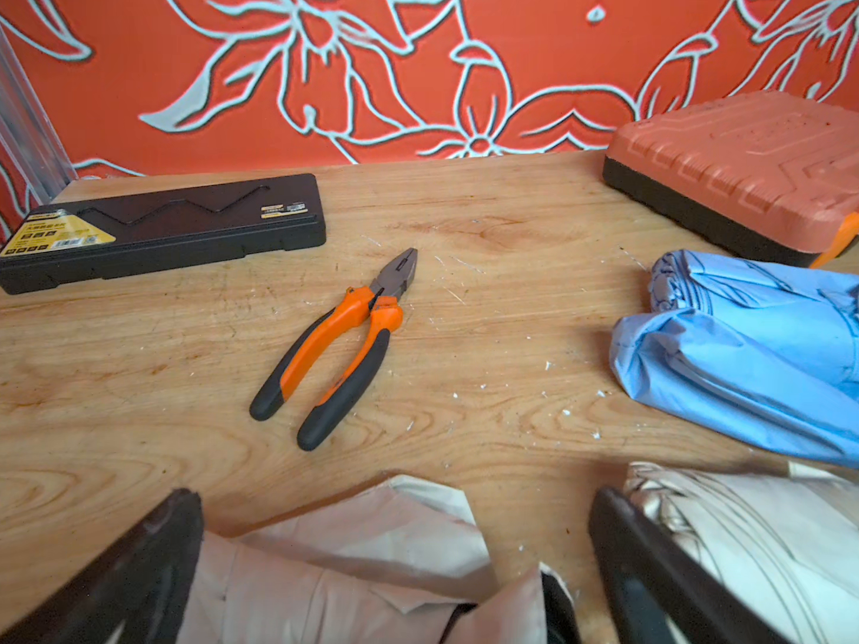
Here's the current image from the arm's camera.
[request] What's the forward offset of the blue umbrella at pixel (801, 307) from the fingertips along the tool axis? (in centimeters) Leave out the unit.
[reply] 13.2
[request] how much left or right till im lined up with the blue umbrella
(in centimeters) Leave out the unit. Count right as positive.
[reply] 23.1
